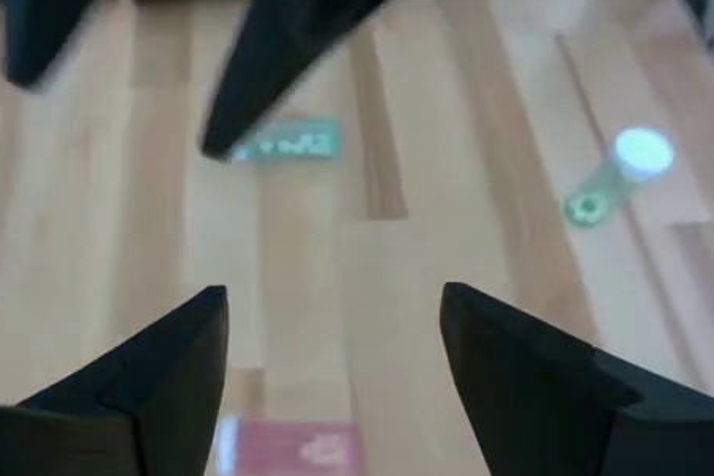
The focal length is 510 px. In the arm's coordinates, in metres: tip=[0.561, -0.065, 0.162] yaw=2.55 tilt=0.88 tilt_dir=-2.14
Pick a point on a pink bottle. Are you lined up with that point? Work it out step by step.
Pink bottle: pixel (282, 446)
Spot straight below the gripper: (316, 425)
Error right in the picture ~ -0.017 m
Error up in the picture ~ -0.009 m
Picture right, in the arm's axes = (cos(yaw), sin(yaw)) = (cos(2.55), sin(2.55)) = (-0.830, 0.558)
Picture up, in the arm's axes = (-sin(yaw), cos(yaw)) = (-0.558, -0.830)
Move = error right * picture right + error up * picture up = -0.017 * (-0.830, 0.558) + (-0.009) * (-0.558, -0.830) = (0.019, -0.002) m
Target = tip + move = (0.561, -0.065) + (0.019, -0.002) = (0.580, -0.067) m
Distance to move = sqrt(0.019**2 + (-0.002)**2) = 0.019 m
Lined up (within 0.02 m)? 0.019 < 0.02, so yes
